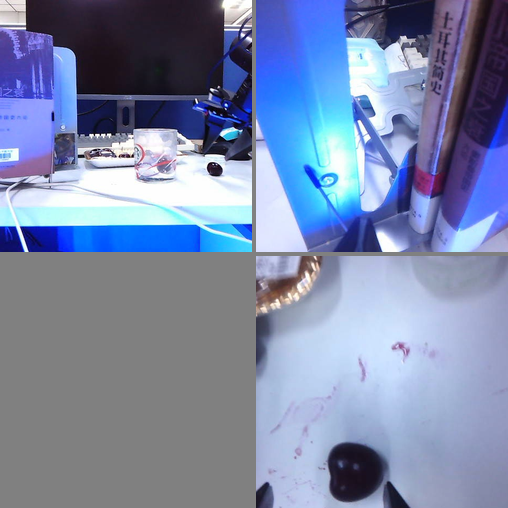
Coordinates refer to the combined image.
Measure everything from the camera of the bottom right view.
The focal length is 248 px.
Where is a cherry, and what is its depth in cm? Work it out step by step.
Pixel: (354, 471)
Endpoints: (330, 473), (383, 469)
Apparent span = √((383 - 330)² + (473 - 469)²) = 53 px
Real span ≈ 2.7 cm
Depth = focal length · real span / apparent span = 248 · 2.7 / 53 = 12.6 cm
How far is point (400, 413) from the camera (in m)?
0.135
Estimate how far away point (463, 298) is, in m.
0.133
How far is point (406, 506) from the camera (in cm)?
8.7
